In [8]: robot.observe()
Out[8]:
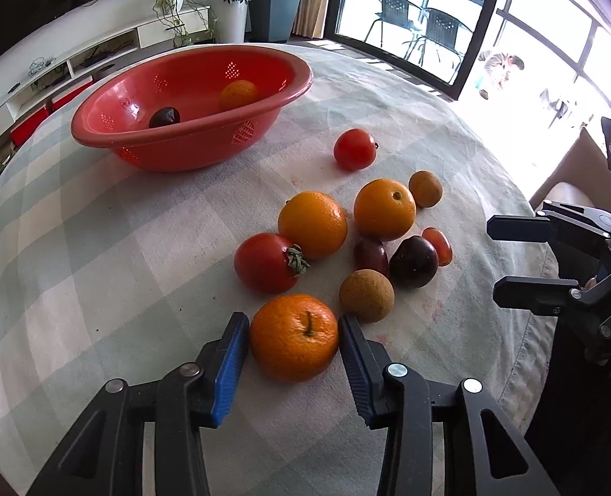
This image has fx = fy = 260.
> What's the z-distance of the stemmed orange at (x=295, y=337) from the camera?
about 9.7 cm
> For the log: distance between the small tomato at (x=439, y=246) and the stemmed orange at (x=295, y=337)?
about 11.2 cm
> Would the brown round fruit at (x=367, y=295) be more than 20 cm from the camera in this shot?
no
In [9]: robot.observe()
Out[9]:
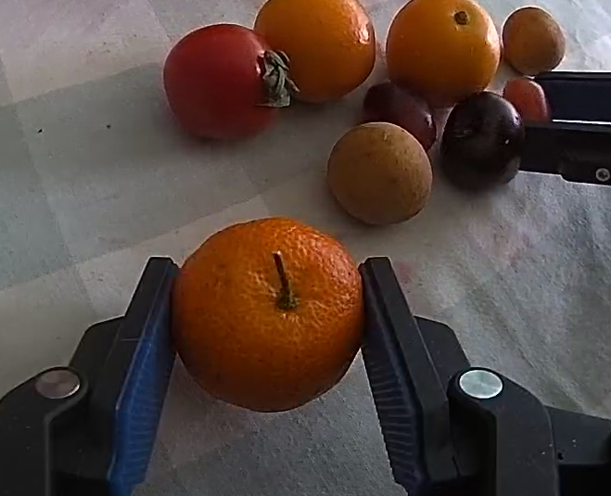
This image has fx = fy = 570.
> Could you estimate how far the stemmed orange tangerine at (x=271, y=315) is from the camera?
about 10.2 cm
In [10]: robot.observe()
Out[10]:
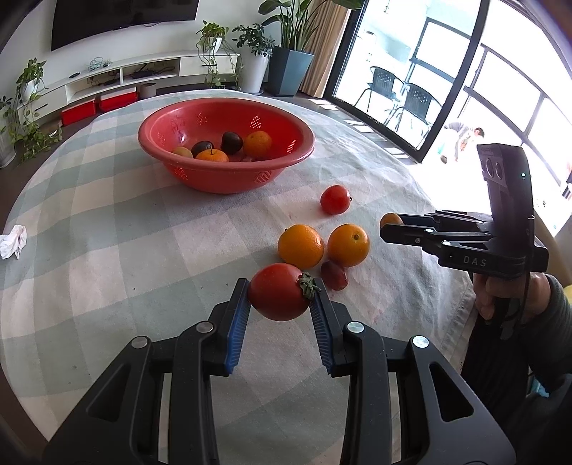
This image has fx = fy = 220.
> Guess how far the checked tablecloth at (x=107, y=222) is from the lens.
about 16.5 cm
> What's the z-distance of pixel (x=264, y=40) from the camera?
about 147.3 cm
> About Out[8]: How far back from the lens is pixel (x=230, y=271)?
about 14.1 cm
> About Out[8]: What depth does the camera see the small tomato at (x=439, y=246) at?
about 15.3 cm
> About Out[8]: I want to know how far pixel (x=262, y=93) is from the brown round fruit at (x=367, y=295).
about 20.5 cm
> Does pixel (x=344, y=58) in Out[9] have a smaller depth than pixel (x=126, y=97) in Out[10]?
yes
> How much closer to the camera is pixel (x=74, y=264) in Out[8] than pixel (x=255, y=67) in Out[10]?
152.1 cm
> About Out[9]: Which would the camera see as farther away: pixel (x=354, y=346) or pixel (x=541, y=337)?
pixel (x=541, y=337)
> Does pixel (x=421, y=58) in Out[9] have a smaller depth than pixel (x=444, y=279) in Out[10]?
yes
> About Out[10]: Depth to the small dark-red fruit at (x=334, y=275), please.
about 17.4 cm
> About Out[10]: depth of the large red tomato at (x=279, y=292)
about 10.1 cm
